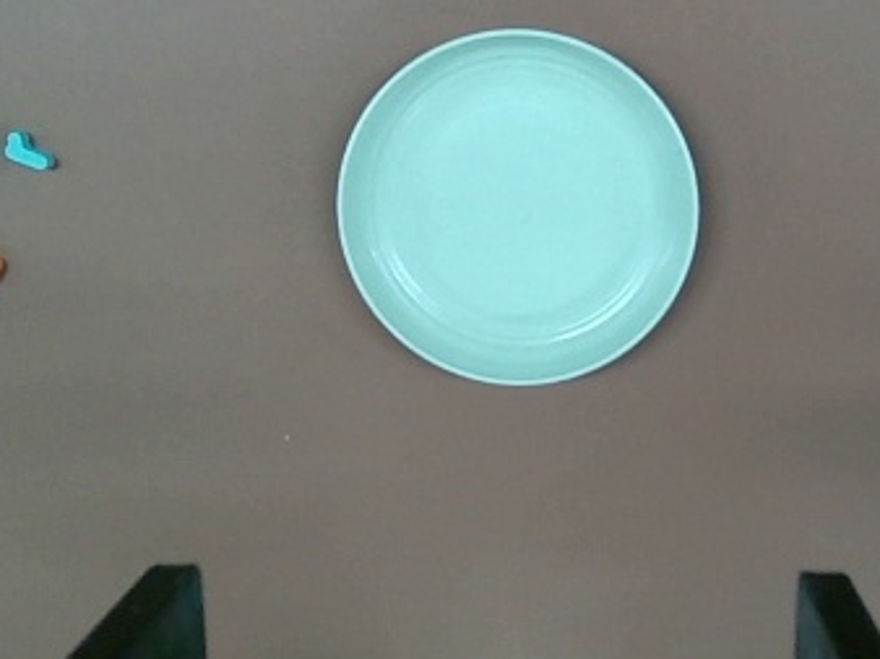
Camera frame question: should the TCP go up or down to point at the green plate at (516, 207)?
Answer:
up
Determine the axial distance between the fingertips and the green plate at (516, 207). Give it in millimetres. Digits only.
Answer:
415
